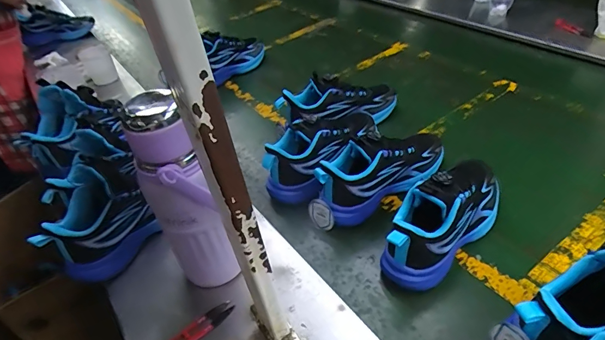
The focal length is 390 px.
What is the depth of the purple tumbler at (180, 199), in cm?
43.6
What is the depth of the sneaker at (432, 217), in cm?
52.5
